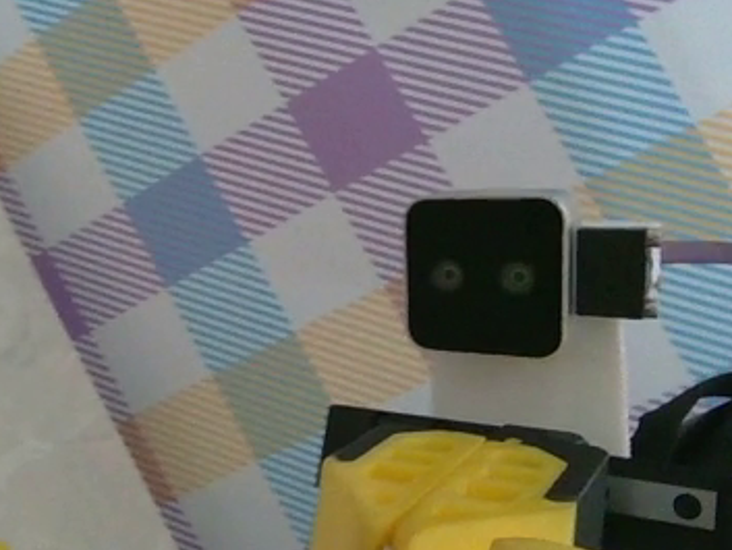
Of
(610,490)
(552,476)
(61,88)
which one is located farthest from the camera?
(61,88)

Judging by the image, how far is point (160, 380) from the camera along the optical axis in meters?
0.730

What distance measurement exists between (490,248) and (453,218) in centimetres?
1.2

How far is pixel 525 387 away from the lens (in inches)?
8.77

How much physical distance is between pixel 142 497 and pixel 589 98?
48.0 cm

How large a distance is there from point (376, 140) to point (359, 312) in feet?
0.476

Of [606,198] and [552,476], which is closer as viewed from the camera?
[552,476]

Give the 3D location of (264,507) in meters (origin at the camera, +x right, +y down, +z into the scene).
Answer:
(-0.092, 0.209, 0.729)

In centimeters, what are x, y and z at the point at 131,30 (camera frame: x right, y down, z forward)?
(-20.8, -21.8, 70.2)

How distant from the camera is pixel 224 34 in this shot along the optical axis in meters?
0.693

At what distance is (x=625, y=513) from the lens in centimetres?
20.8

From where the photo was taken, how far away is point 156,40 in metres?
0.701

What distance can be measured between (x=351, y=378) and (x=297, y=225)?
0.140 m

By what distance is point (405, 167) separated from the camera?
684mm

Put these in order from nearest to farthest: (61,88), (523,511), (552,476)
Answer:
(523,511)
(552,476)
(61,88)

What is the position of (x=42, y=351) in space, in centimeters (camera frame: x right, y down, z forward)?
(-25.8, 6.2, 62.3)

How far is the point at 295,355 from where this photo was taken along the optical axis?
0.712 m

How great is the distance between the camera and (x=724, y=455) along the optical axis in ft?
0.866

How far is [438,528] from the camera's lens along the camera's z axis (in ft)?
0.450

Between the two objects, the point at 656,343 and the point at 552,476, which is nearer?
the point at 552,476

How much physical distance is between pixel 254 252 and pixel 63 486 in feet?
0.834

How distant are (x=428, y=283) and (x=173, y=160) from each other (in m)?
0.531

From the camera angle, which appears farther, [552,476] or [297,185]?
[297,185]
